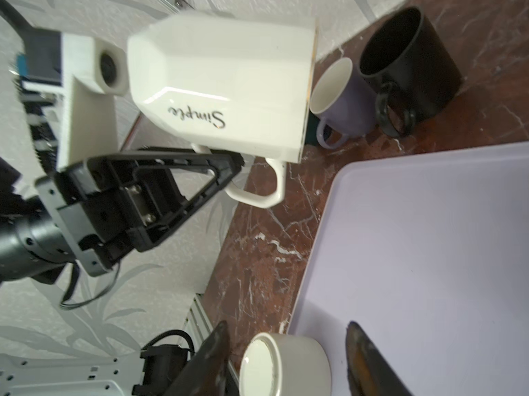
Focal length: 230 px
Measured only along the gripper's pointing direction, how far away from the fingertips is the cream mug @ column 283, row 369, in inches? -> 3.2 in.
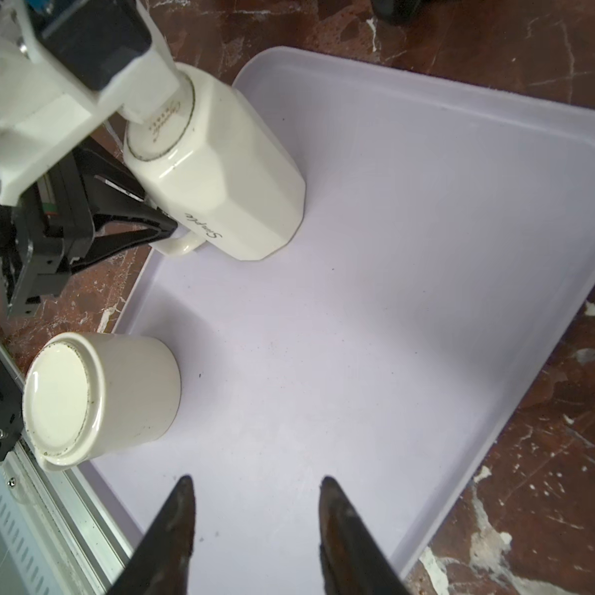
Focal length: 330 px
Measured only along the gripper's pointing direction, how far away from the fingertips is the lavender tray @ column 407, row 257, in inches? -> 5.5 in.
